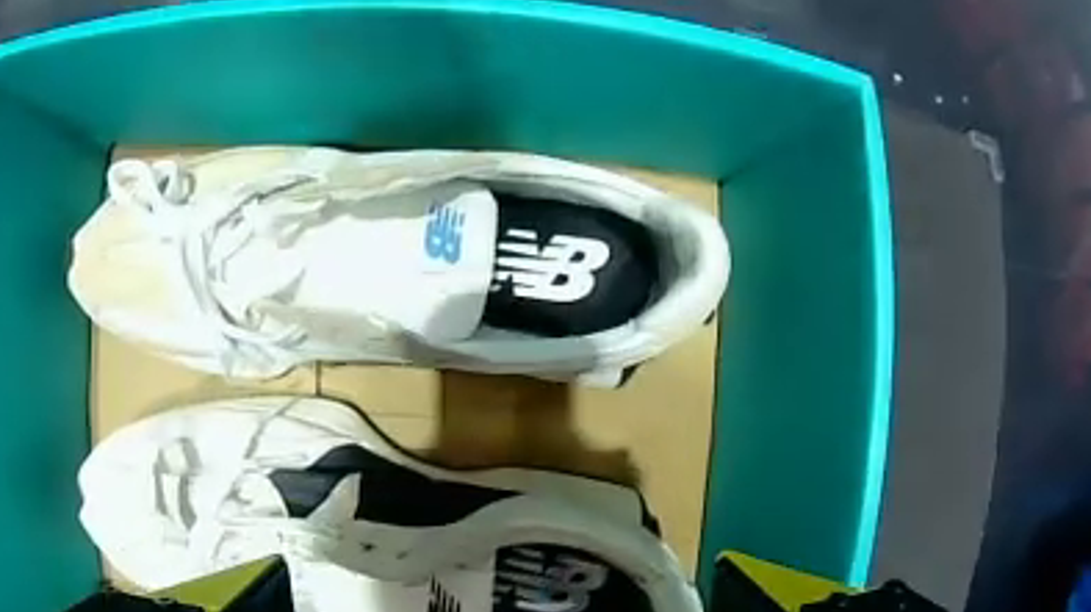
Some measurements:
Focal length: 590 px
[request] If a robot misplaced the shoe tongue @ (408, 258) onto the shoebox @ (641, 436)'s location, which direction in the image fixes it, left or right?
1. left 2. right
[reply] 1
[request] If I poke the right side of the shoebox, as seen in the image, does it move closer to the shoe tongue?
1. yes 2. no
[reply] 1
